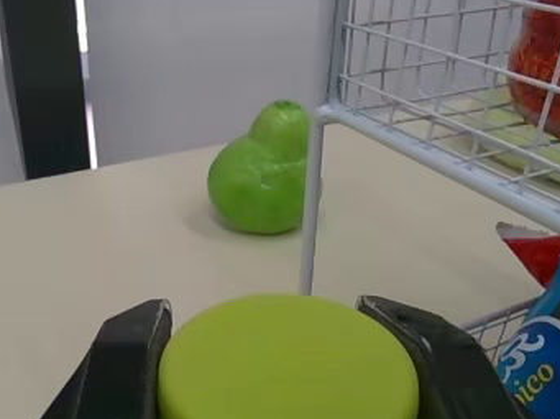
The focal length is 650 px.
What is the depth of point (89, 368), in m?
0.075
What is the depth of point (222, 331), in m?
0.081
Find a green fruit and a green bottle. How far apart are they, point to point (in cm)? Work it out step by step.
Green fruit: at (258, 173), depth ≈ 41.2 cm
Green bottle: at (286, 396), depth ≈ 7.1 cm
Offset across the image ≈ 7.2 cm
Depth offset = 41.2 - 7.1 = 34.1 cm
Total distance = sqrt(offset across the image^2 + depth offset^2) = sqrt(7.2^2 + 34.1^2) = 34.9 cm
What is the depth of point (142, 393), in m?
0.070
